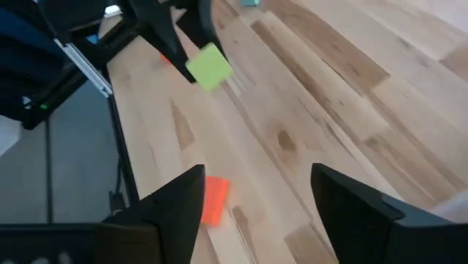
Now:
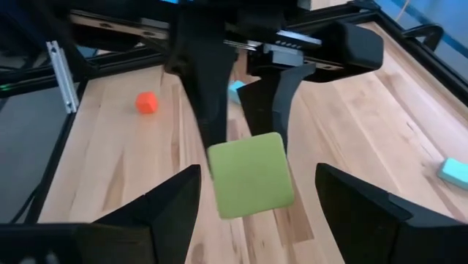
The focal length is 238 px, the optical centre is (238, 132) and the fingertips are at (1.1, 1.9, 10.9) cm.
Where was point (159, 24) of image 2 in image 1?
out of view
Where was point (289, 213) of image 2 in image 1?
[354, 66]
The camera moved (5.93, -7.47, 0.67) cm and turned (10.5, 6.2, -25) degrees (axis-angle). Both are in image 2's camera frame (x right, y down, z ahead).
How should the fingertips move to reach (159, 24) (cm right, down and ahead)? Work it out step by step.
Match in image 1: out of view, so can't triangulate
Depth by eye ≈ 13.4 cm
Right of the camera = (x - centre x) * depth / focal length = (159 - 238) * 13.4 / 238 = -4.4 cm
Down from the camera = (y - centre y) * depth / focal length = (24 - 132) * 13.4 / 238 = -6.1 cm
Offset = (right, down, depth) - fingertips = (-4.4, -6.1, 13.4) - (1.1, 1.9, 10.9) = (-5.5, -8.0, 2.5) cm
Between the fingers? no
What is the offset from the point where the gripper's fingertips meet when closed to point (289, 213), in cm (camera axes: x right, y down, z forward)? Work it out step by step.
Match in image 1: (354, 66)
Lens distortion: small
Corrected for the turn = (354, 66) rotated by (-10.5, -6.2, 25) degrees = (330, 158)
Parallax in y = 158 - 213 = -55 px
Pixels from centre = 158 - 132 = 26 px
Depth = (focal length * move down - pixels from centre * move ahead) / parallax = (238 * (-7.47) - 26 * 0.67) / (-55) = (-1777.86 - 17.42) / (-55) = -1795.28 / (-55) = 32.6 cm
Right of the camera = (x - centre x) * depth / focal length = (289 - 238) * 32.6 / 238 = 7.0 cm
Down from the camera = (y - centre y) * depth / focal length = (213 - 132) * 32.6 / 238 = 11.1 cm
Offset = (right, down, depth) - fingertips = (7.0, 11.1, 32.6) - (1.1, 1.9, 10.9) = (5.9, 9.2, 21.7) cm
Between the fingers? no
